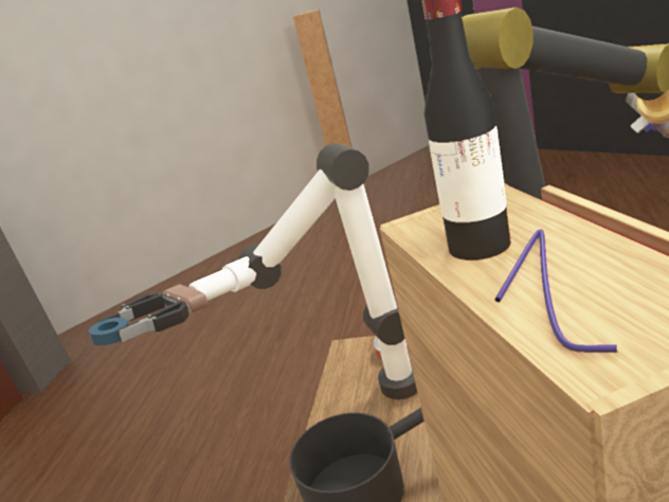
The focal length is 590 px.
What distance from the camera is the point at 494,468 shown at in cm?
55.6

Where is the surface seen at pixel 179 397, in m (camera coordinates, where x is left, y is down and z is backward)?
(0.716, 0.679, -2.723)

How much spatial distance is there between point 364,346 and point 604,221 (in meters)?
0.804

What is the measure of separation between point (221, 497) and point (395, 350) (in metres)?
1.307

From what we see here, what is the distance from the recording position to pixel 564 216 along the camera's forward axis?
0.582 m

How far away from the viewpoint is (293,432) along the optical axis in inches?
90.87

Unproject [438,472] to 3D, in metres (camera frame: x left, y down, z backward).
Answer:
(-0.145, 0.308, -0.809)

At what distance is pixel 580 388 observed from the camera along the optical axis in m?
0.363

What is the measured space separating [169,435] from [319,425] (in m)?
1.703

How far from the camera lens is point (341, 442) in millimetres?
1021

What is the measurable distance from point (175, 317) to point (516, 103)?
0.605 meters

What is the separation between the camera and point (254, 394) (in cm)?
260.0

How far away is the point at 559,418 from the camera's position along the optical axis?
38.5 cm

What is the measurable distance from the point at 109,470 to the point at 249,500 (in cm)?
69.4

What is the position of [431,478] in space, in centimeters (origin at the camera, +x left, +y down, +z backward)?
(-15.8, 37.0, -94.9)

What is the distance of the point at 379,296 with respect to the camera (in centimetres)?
106.2

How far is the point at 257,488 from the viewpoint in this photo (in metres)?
2.087
